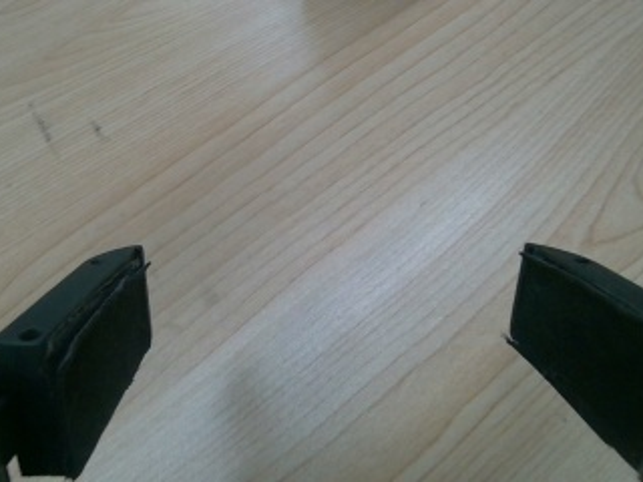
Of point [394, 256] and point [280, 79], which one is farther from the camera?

Point [280, 79]

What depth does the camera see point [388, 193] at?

17.2 cm

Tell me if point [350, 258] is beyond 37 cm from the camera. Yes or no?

No

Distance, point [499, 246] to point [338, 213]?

5.9 cm

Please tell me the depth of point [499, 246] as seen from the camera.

16.2 cm

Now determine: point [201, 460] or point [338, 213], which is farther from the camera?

Point [338, 213]

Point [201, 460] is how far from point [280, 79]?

16.0 cm

